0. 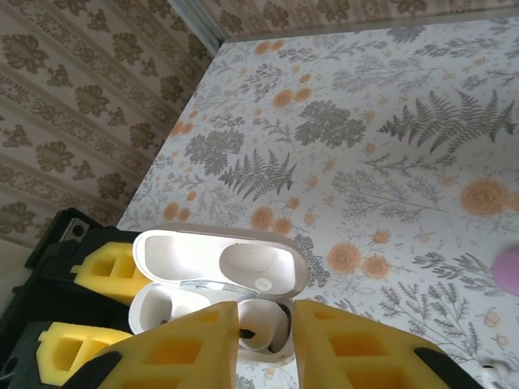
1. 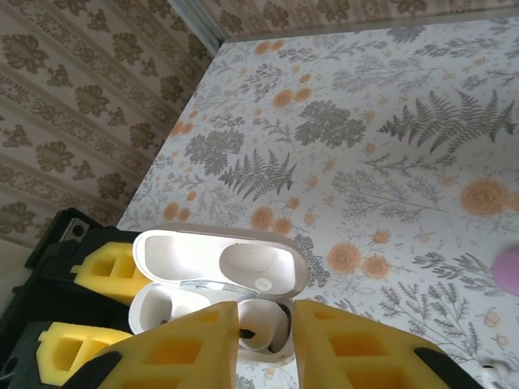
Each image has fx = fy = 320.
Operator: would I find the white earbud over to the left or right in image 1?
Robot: Right
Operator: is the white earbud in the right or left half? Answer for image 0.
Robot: Right
